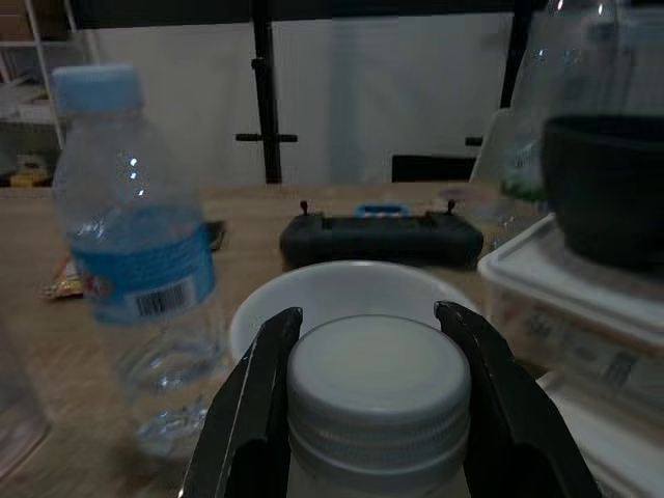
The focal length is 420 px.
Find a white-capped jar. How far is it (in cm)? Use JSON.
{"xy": [379, 394], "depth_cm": 7.1}
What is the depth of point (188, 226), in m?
0.182
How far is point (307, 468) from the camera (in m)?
0.071
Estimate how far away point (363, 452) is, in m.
0.067
